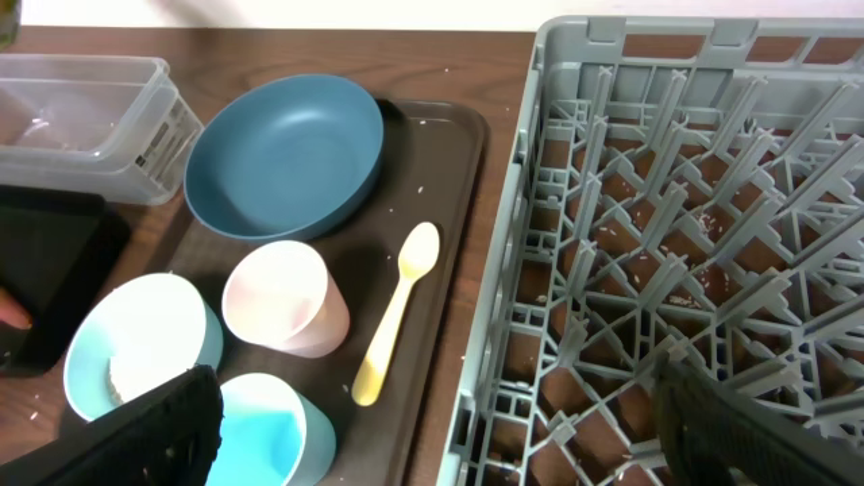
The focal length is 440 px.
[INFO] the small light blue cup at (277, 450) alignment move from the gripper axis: 11.4 centimetres to the left, then 20.9 centimetres down
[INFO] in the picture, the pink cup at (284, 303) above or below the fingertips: above
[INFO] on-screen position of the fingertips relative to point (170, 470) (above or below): above
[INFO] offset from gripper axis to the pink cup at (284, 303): 11.4 centimetres to the left, then 11.5 centimetres down
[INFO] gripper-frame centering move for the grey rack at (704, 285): 20.9 centimetres to the right, then 9.8 centimetres down
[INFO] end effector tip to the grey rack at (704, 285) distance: 31.7 centimetres
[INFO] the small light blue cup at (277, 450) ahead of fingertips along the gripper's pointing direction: 16.1 centimetres
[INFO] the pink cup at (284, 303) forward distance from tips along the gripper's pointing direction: 21.9 centimetres
